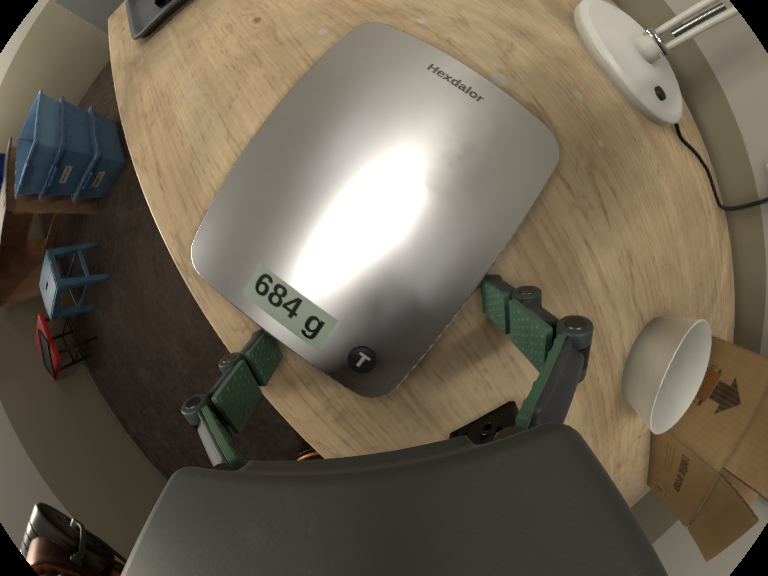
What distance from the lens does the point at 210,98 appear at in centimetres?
15.0

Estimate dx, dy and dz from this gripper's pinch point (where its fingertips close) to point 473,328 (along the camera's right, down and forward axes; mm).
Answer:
(66, 7, 6)

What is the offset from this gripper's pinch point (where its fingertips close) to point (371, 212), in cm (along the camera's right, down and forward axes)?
(-0.1, -6.3, -2.2)

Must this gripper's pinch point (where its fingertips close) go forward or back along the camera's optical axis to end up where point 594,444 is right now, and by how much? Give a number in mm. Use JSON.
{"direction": "forward", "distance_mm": 26}

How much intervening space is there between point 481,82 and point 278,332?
0.207 m

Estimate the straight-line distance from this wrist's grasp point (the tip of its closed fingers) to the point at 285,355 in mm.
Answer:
71

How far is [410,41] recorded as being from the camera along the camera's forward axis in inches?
5.01

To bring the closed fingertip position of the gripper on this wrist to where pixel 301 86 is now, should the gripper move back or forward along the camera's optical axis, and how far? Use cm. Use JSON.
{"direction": "back", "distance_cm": 3.5}

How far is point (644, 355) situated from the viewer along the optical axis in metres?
0.156

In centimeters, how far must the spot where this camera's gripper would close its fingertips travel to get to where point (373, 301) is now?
1.9

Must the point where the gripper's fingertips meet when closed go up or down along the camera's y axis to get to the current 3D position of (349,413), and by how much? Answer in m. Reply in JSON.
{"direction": "down", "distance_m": 0.073}

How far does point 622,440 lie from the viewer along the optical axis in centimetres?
19.6

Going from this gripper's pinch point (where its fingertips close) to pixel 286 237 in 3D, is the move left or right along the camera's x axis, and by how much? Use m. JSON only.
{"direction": "left", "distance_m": 0.051}

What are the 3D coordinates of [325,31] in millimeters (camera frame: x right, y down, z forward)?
(-46, -200, 141)

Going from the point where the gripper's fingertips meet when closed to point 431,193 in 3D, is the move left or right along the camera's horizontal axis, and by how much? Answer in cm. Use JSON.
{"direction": "right", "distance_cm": 3.2}

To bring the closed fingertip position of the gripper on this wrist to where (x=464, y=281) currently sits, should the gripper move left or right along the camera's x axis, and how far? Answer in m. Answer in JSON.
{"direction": "right", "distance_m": 0.052}

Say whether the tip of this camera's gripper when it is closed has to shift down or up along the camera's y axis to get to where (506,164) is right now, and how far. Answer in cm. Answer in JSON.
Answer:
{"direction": "up", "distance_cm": 9.5}

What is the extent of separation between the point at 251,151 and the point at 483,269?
160mm

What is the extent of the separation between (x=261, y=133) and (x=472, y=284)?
16.0 centimetres

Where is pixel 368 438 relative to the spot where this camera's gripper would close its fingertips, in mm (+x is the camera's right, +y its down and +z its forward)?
(-7, 98, 22)
